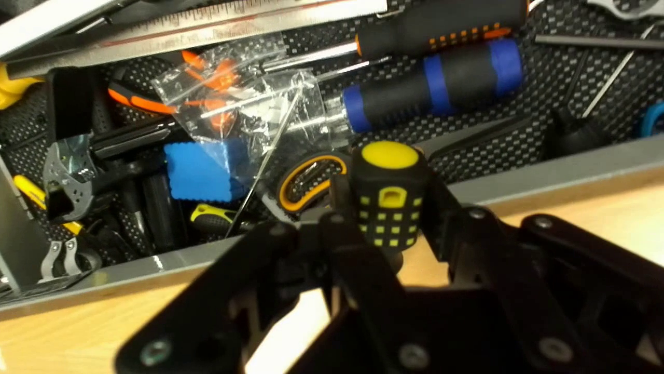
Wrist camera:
Which lies at the greater depth: the blue-banded handle or point (149, 82)? -> Point (149, 82)
distance from camera to point (217, 279), in inches? -> Approximately 3.9 inches
What's the camera's distance to the blue block, in inches? -> Approximately 11.7 inches
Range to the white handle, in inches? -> No white handle in this image
